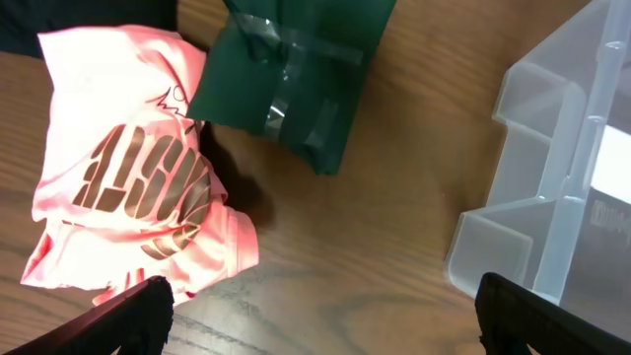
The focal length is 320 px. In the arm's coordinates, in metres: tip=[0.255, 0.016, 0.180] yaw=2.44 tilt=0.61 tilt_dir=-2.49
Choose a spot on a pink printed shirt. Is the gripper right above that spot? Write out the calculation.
Pink printed shirt: pixel (138, 187)
Spot straight below the gripper: (285, 245)
Gap right in the picture ≈ -0.104 m
Gap up in the picture ≈ 0.043 m
Picture right, in the arm's axes = (cos(yaw), sin(yaw)) = (cos(2.44), sin(2.44)) = (-0.764, 0.645)
Picture up, in the arm's axes = (-sin(yaw), cos(yaw)) = (-0.645, -0.764)
Move = gap right · picture right + gap up · picture up = -0.104 · (-0.764, 0.645) + 0.043 · (-0.645, -0.764) = (0.052, -0.100) m
Target = tip + move = (0.255, 0.016) + (0.052, -0.100) = (0.307, -0.084) m
Distance to move = √(0.052² + (-0.100)²) = 0.113 m
Lined up (within 0.02 m)? 0.113 ≥ 0.02, so no
